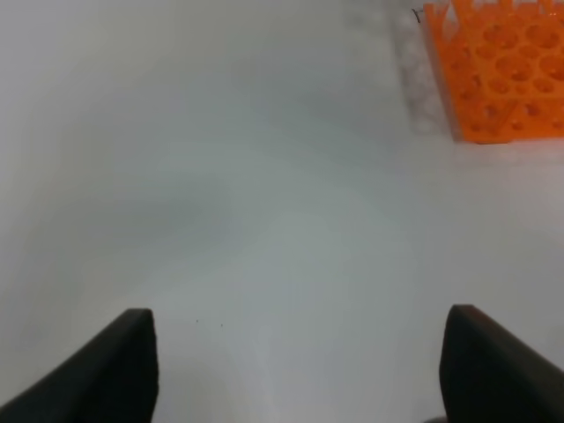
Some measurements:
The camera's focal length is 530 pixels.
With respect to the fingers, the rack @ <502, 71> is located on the right.
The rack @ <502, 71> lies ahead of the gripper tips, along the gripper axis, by 0.32 m.
